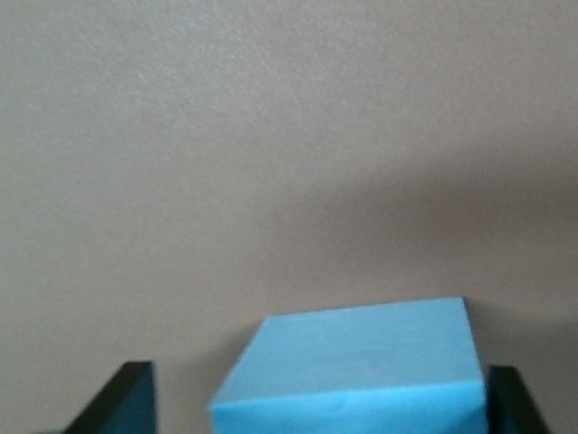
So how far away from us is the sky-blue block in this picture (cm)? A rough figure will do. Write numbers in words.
Thirteen centimetres
